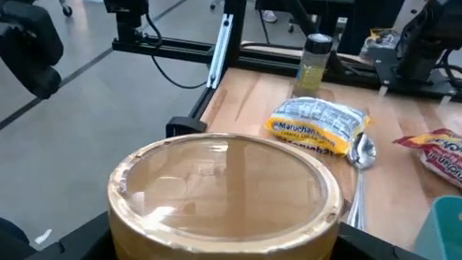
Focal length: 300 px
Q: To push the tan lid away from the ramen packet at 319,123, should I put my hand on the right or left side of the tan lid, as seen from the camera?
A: right
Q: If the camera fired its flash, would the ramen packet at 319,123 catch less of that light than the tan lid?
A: yes
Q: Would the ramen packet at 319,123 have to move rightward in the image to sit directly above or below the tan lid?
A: no
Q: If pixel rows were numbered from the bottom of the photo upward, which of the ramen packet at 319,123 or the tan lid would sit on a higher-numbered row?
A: the ramen packet
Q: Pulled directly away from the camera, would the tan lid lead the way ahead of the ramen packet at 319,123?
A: no
